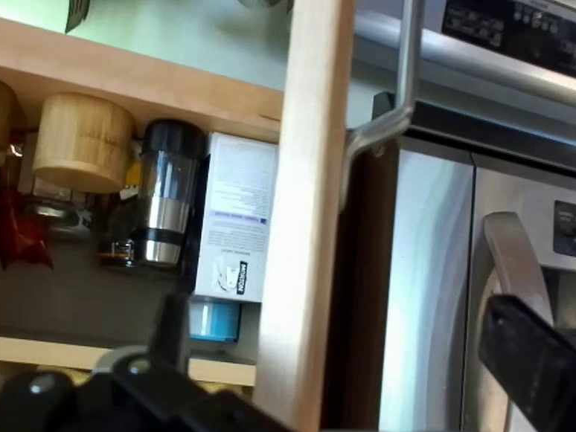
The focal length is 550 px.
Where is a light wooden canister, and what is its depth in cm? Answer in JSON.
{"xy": [82, 151], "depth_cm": 49.5}
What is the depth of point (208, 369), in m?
0.55
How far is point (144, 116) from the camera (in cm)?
52.8
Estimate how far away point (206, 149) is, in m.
0.55
